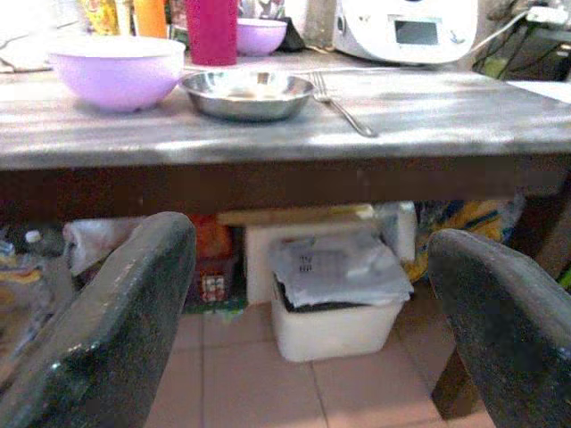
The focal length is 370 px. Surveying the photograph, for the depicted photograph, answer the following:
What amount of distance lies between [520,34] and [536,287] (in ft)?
3.51

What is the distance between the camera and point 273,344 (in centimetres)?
99.6

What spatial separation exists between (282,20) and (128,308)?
89.3 cm

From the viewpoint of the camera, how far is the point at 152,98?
39.8cm

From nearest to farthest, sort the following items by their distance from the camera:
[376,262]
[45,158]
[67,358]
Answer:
1. [67,358]
2. [45,158]
3. [376,262]

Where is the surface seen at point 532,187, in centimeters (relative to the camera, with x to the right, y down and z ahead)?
(32.2, -3.4, 47.7)

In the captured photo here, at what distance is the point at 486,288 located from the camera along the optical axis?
76mm

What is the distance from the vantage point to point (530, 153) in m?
0.42

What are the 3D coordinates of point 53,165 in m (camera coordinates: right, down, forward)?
(-0.211, -0.043, 0.320)

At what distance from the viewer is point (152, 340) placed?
0.07 m

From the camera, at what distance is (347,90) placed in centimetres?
54.4

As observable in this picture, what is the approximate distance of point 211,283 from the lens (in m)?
1.04

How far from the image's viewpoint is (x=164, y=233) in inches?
3.29

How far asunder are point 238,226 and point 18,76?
1.877 ft

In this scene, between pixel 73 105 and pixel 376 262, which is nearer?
pixel 73 105

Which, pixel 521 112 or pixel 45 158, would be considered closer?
pixel 45 158

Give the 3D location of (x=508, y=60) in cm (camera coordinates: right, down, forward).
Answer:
(56.9, -39.6, 93.0)

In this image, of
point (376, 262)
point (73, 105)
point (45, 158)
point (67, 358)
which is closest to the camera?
point (67, 358)

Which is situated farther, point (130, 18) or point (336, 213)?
point (336, 213)

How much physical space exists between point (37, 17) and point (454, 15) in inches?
34.29

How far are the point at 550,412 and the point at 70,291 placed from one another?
1.07 metres

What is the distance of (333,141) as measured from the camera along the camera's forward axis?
1.194 ft

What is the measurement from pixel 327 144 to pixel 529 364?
0.31 metres
